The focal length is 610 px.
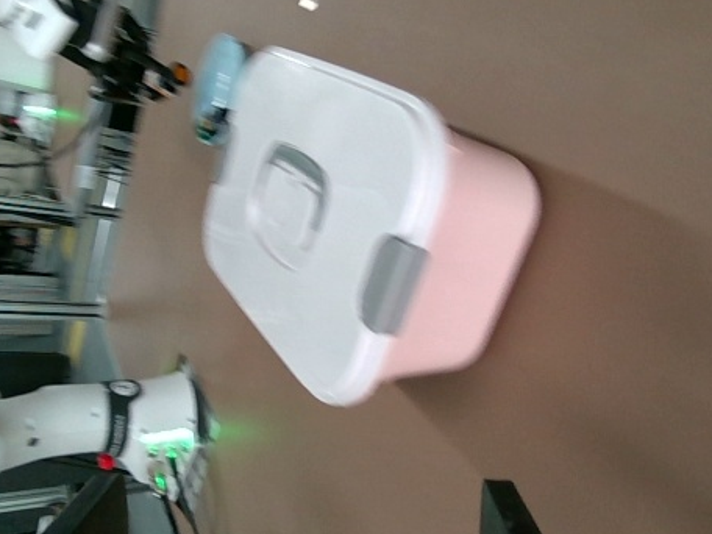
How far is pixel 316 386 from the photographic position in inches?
18.16

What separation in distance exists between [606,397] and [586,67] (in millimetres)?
250

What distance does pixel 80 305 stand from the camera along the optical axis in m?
1.62

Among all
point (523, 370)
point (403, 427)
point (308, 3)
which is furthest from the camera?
point (308, 3)

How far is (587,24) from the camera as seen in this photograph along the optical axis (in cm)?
47.0

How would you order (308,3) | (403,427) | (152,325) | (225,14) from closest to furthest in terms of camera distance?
(403,427)
(308,3)
(225,14)
(152,325)

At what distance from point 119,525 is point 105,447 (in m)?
0.92

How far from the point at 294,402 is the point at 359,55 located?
1.431 ft

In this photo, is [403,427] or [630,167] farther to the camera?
[403,427]

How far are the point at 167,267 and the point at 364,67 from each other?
661 mm

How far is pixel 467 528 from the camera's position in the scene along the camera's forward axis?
1.725 feet

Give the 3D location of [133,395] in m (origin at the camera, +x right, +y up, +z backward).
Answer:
(-0.368, -0.213, -0.991)

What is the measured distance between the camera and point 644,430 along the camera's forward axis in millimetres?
408

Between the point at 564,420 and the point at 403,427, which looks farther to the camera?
the point at 403,427

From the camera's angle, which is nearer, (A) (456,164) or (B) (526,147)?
(A) (456,164)

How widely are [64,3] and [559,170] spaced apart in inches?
28.18

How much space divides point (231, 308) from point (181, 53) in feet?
1.97

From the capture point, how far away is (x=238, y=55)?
0.98 metres

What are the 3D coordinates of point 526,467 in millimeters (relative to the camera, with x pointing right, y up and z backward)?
(136, -160, -481)

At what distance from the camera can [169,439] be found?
99.5 centimetres

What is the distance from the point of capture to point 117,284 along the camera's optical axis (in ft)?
4.86

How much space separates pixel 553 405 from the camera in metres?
0.47

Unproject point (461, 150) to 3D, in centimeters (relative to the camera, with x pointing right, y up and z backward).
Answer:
(7.0, 7.8, -40.5)
